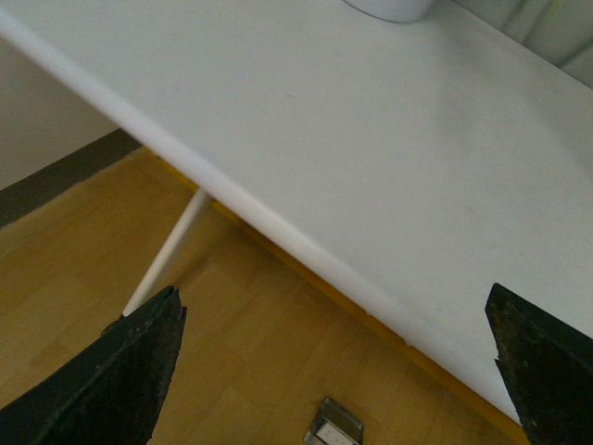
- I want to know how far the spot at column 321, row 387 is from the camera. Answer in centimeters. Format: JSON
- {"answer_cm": 108.1}
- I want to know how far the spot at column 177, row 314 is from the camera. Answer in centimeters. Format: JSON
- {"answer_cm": 9.4}
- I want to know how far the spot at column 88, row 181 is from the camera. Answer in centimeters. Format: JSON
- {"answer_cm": 120.3}
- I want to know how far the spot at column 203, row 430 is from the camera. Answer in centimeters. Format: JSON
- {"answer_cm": 92.7}
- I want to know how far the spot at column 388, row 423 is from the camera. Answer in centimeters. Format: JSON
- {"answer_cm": 106.9}
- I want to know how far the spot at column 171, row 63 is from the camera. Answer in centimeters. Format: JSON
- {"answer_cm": 29.8}
